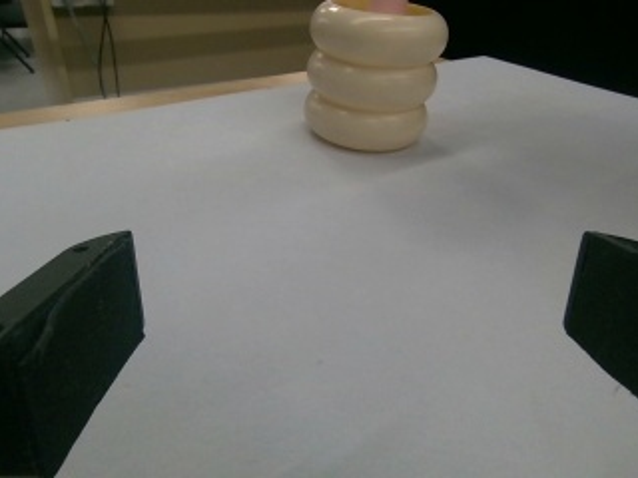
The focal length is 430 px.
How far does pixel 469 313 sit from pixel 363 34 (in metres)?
0.200

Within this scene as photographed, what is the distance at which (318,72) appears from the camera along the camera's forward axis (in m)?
0.327

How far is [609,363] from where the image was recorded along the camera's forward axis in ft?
0.300

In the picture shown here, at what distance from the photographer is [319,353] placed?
0.180 metres

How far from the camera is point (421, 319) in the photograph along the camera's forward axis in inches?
7.94

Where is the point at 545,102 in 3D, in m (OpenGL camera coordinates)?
(0.256, 0.155, -0.495)

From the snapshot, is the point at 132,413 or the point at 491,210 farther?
the point at 491,210

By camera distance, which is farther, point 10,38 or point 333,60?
point 10,38

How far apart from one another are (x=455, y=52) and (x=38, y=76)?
2.564 meters

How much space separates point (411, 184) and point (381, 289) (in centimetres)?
11.9

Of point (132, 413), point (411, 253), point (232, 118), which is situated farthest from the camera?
point (232, 118)

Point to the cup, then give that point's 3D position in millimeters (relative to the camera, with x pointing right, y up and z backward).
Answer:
(373, 82), at (39, 112, -310)

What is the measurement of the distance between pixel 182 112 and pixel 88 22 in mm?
1158

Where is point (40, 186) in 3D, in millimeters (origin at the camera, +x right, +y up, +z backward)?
(-176, 33, -267)

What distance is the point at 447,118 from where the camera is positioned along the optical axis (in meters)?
0.430

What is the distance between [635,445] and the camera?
0.522ft

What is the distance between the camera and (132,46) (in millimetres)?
1349

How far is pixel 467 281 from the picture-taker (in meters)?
0.227
